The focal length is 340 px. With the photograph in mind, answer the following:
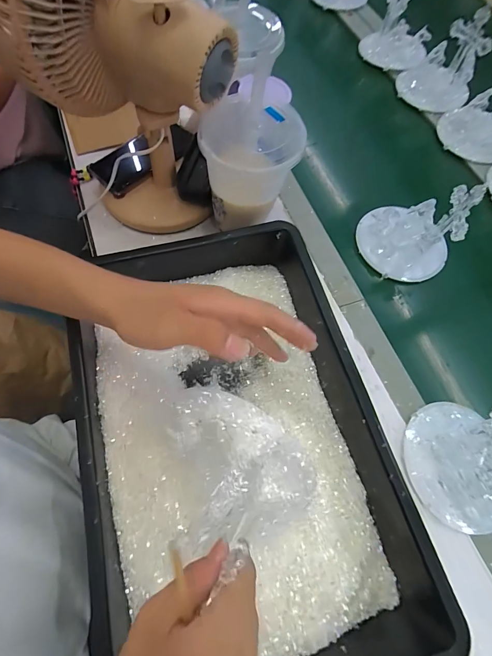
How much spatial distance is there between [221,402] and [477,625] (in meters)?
0.355

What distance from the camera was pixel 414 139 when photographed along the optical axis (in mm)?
696

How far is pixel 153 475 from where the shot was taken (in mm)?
328

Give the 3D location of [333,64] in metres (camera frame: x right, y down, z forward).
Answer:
(0.204, -0.631, 0.795)

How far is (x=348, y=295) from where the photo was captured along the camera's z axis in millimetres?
488

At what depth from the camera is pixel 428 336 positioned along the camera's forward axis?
0.909 metres

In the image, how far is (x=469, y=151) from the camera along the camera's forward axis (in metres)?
0.603

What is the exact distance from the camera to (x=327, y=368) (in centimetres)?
41.6

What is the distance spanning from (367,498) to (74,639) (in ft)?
0.953

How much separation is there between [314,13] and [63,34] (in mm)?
778

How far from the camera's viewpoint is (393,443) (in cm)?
42.1

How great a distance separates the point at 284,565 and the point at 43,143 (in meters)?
0.853

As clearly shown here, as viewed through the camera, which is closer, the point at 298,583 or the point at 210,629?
the point at 210,629

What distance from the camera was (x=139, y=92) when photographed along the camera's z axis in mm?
340

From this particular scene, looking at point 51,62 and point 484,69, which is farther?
point 484,69

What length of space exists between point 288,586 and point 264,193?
391 millimetres

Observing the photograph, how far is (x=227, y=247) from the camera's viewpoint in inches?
15.78

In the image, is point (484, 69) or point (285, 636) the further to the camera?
point (484, 69)

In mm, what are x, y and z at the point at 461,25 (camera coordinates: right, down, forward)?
(372, -529, 596)

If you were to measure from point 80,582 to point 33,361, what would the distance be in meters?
0.403

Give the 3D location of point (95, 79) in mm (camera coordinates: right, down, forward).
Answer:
(-154, -254, 319)

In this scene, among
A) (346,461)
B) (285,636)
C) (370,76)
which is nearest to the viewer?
(285,636)

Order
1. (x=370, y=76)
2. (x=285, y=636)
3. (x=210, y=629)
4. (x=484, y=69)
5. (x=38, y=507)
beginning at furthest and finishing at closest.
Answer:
1. (x=370, y=76)
2. (x=484, y=69)
3. (x=285, y=636)
4. (x=38, y=507)
5. (x=210, y=629)
